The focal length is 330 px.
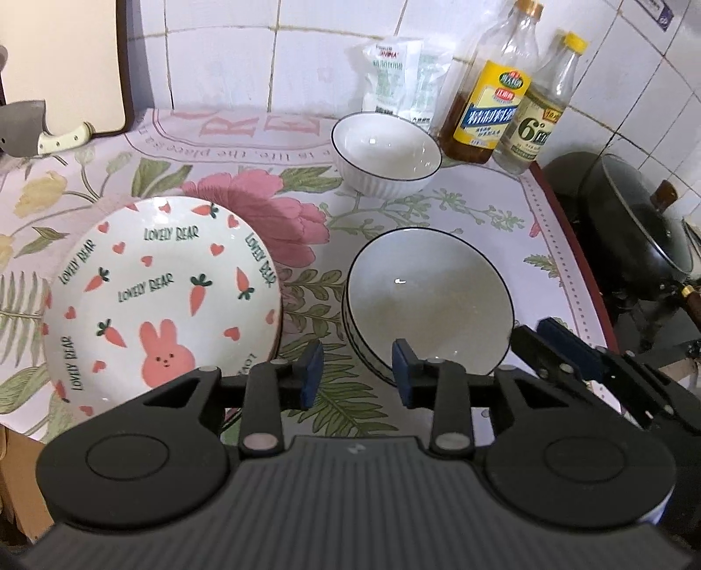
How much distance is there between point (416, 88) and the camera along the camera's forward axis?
367 mm

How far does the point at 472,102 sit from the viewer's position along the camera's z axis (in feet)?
1.199

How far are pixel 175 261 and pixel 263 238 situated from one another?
89 mm

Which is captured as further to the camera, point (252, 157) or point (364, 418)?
point (252, 157)

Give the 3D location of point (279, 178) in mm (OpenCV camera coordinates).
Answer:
(-82, -103, 347)

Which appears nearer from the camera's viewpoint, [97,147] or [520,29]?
[520,29]

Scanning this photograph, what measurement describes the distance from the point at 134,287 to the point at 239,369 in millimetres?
115

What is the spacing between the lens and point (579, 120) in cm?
42.7

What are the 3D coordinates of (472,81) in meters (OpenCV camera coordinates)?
(0.159, -0.256, 0.369)

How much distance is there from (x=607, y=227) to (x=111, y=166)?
675 millimetres

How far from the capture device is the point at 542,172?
0.531 meters

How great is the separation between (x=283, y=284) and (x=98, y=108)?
0.371 meters

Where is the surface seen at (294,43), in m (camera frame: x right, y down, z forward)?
(-0.076, -0.288, 0.338)

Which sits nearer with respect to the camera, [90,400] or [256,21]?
[90,400]

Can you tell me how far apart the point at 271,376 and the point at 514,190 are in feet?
1.497

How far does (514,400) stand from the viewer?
2.86 inches

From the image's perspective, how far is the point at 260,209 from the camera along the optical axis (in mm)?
318

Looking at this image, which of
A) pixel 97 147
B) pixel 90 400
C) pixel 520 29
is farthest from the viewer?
pixel 97 147

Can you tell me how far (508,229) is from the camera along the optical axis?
384 millimetres

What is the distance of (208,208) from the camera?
0.248 m

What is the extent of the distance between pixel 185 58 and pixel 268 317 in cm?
37.5

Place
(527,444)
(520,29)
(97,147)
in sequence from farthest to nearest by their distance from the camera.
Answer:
(97,147) → (520,29) → (527,444)

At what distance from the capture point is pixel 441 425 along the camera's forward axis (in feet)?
0.215
